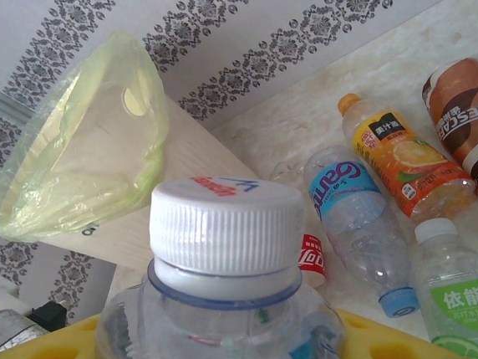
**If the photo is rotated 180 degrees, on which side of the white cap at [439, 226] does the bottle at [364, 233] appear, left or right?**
Right

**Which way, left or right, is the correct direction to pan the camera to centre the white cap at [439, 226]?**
Right

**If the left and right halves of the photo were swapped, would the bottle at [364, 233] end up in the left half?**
Yes

